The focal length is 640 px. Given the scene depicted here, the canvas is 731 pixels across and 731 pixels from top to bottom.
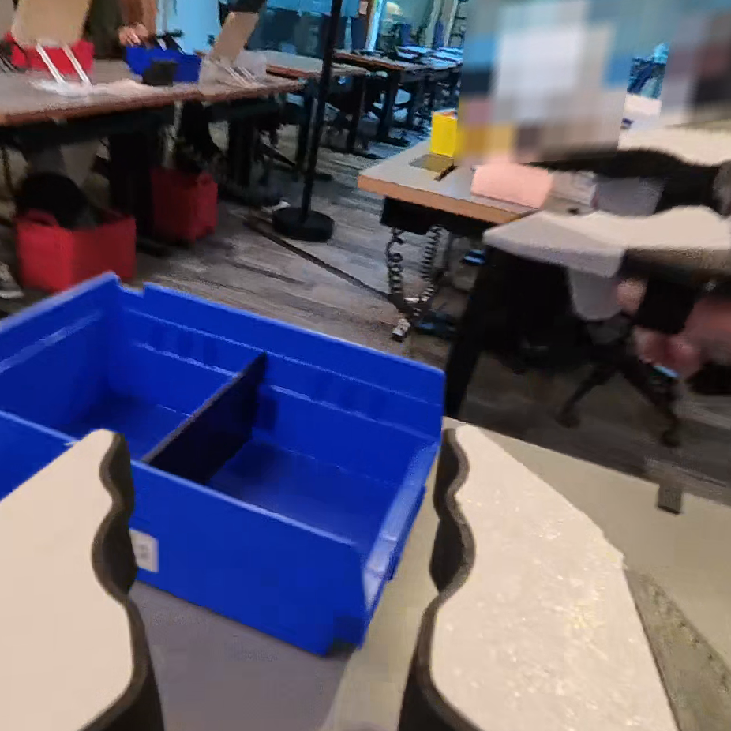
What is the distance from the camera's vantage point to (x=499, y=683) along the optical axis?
0.069 metres

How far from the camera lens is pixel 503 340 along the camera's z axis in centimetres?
277.3

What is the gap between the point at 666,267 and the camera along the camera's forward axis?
0.300 m

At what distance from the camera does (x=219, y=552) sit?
0.320 metres

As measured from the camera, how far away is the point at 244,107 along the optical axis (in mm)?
3568

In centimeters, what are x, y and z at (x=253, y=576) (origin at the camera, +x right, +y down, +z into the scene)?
(-6.1, 11.5, 32.2)

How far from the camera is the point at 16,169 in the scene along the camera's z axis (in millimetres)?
3747

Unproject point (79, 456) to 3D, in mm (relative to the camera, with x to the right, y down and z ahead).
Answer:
(-51, 17, 107)

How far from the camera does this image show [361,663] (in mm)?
346

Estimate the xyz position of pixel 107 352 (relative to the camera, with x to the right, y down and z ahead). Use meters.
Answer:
(-0.220, -0.007, 0.526)

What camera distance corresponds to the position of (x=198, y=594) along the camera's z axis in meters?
0.347

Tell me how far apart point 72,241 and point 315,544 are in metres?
2.489

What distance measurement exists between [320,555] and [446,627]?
9.10 inches

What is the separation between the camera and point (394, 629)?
37.6 centimetres
